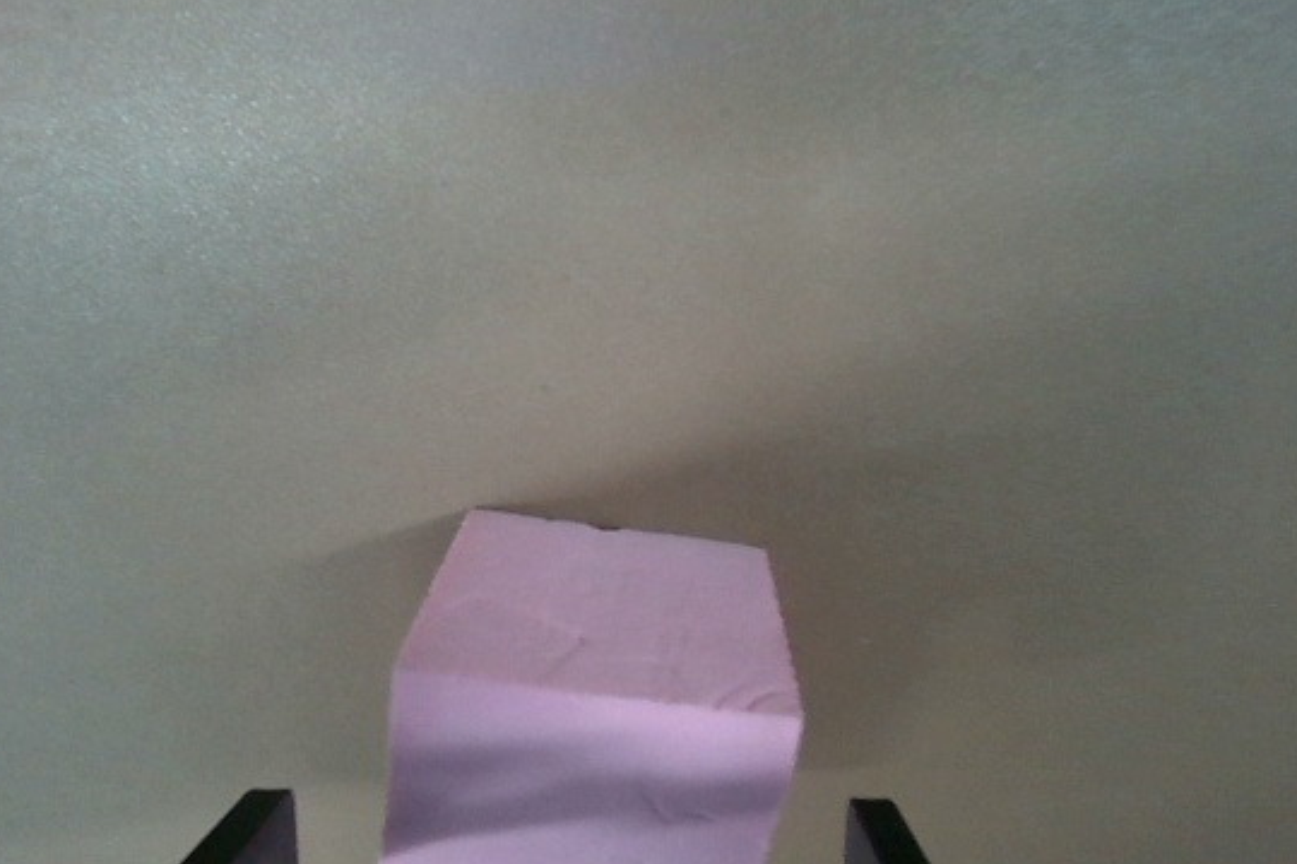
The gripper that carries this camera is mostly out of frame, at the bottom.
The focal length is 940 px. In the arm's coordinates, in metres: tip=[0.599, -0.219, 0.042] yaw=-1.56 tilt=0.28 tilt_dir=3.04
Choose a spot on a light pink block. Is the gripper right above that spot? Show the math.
Light pink block: pixel (590, 747)
Going straight down, the gripper lands at: (572, 844)
Gap right in the image ≈ 0.005 m
Gap up in the image ≈ 0.028 m
Image right, in the arm's axes = (cos(yaw), sin(yaw)) = (cos(-1.56), sin(-1.56)) = (0.011, -1.000)
Image up, in the arm's axes = (-sin(yaw), cos(yaw)) = (1.000, 0.011)
Move = gap right · image right + gap up · image up = 0.005 · (0.011, -1.000) + 0.028 · (1.000, 0.011) = (0.028, -0.005) m
New position = tip + move = (0.599, -0.219) + (0.028, -0.005) = (0.627, -0.224) m
Length of the move = √(0.028² + (-0.005)²) = 0.028 m
Lined up (within 0.02 m)? 0.028 ≥ 0.02, so no
